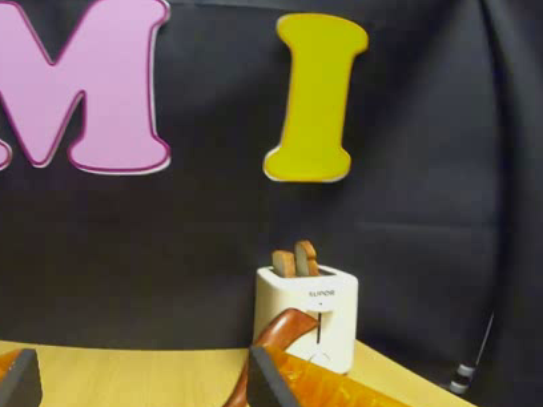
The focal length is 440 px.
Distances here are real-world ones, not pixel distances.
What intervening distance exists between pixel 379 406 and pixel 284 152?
567mm

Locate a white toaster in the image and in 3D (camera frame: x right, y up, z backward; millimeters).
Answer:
(309, 298), at (54, -137, -535)

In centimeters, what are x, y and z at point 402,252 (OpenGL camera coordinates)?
(22.8, -9.4, -70.0)

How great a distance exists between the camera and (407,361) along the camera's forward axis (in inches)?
28.18

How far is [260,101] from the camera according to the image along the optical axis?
62.8 centimetres

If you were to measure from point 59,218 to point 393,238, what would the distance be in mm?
543

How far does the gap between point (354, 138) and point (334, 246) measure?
201mm

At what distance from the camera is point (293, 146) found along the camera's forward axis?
65.5cm

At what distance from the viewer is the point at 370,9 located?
63.8cm

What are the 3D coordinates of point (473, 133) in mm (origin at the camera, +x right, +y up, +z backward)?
(354, 120, -662)

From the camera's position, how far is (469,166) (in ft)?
2.19

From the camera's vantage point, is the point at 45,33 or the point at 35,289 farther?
the point at 35,289

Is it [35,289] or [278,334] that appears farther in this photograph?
[35,289]

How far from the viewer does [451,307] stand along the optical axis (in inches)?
27.11

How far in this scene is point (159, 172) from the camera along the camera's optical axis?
608mm

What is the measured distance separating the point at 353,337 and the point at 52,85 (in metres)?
0.59

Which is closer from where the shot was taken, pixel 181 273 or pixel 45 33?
pixel 45 33

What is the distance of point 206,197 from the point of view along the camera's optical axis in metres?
0.64
